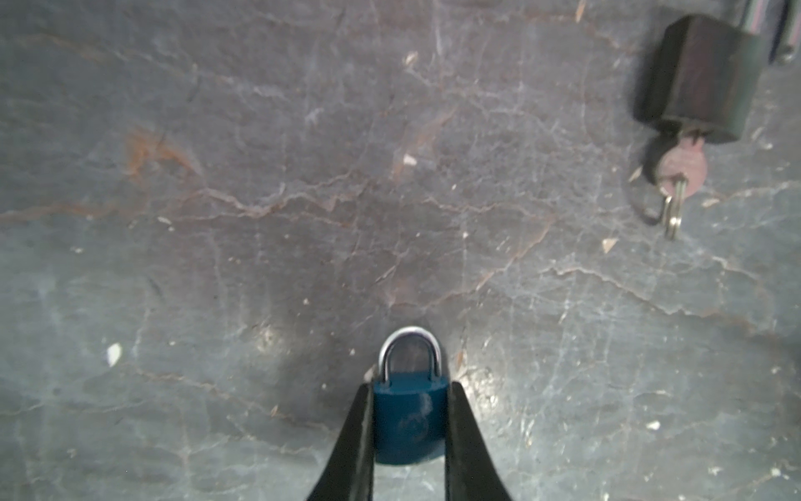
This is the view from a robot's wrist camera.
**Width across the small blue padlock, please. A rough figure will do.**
22 millimeters

